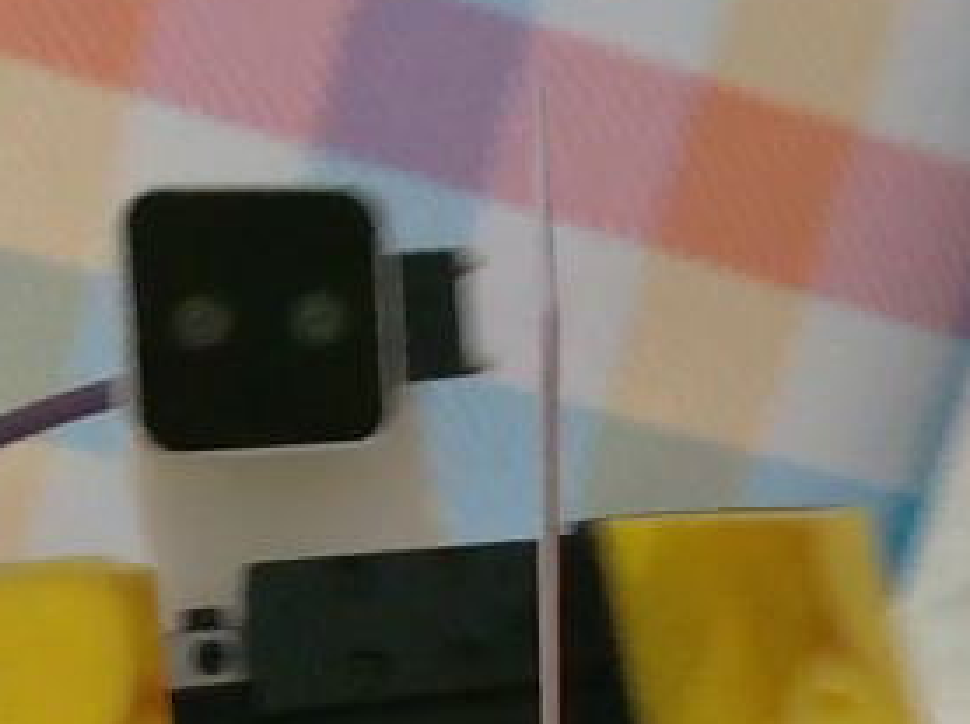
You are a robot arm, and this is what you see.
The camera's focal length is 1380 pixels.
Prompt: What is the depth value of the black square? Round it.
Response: 9in

